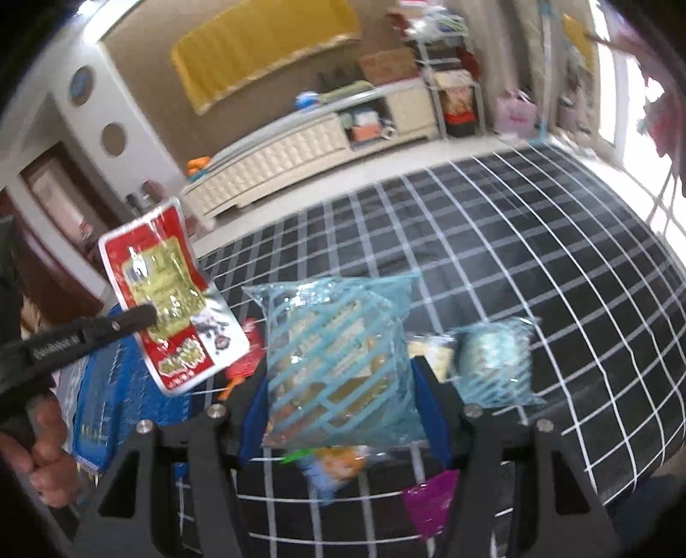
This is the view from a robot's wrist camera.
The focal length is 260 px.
deeper of the blue-striped bag at (339, 365) and the point at (540, 228): point at (540, 228)
distance camera to the point at (457, 122) (centimetres): 127
depth reading for the point at (364, 353) (centimetres): 10
Euclidean the point at (364, 353)–the point at (540, 228) (centimetres): 35
nearest pick (the point at (224, 138), the point at (235, 255)): point at (235, 255)
shallower of the point at (480, 250) and the point at (315, 412): point at (315, 412)
